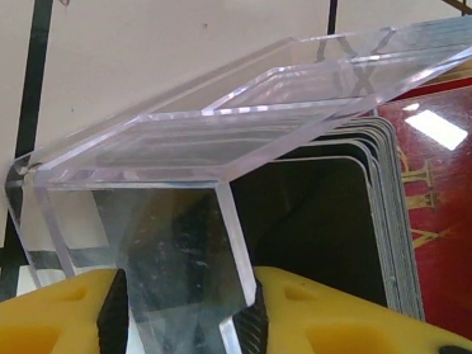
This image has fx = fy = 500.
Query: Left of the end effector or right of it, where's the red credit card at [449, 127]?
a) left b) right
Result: b
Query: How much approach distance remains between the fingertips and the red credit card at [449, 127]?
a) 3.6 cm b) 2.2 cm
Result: b
